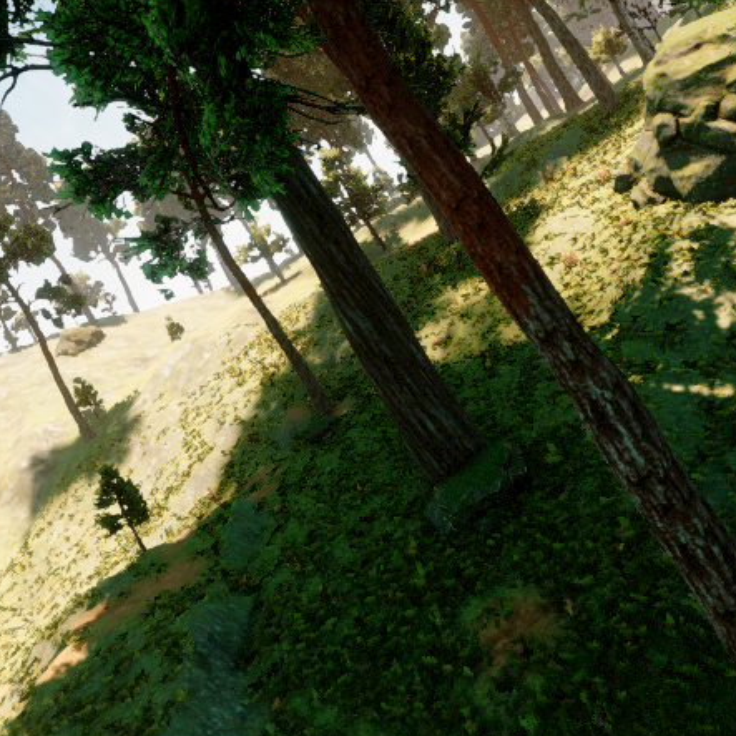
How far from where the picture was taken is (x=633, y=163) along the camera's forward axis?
67.5 feet

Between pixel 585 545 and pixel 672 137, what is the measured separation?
538 inches

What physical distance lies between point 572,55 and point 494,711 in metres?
31.0

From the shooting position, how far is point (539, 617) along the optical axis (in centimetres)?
1118

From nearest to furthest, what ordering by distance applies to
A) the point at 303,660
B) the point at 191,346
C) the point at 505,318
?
the point at 303,660 → the point at 505,318 → the point at 191,346

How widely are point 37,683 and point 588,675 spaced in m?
14.2

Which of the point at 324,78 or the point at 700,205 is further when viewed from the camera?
the point at 324,78

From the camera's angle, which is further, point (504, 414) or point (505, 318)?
point (505, 318)

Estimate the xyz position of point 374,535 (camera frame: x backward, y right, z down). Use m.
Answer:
(-15.73, 0.10, 4.59)

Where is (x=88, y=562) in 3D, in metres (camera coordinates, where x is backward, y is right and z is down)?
(-29.11, -15.19, 10.30)

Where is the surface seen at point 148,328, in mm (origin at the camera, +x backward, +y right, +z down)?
(-65144, -27923, -5304)

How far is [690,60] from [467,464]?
48.3 feet

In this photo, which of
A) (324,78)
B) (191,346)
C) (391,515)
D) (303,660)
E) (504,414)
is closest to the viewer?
(303,660)

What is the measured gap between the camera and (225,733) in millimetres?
12193

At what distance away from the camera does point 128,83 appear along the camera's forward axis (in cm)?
1965

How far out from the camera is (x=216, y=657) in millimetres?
13731

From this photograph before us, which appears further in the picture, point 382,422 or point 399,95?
point 382,422

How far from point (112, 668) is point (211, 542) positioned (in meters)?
4.52

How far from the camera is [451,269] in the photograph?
2638cm

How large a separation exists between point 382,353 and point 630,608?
733 centimetres

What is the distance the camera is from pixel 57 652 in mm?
16440

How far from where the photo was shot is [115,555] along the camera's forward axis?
28.3 meters

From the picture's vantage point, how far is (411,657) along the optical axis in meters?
12.2
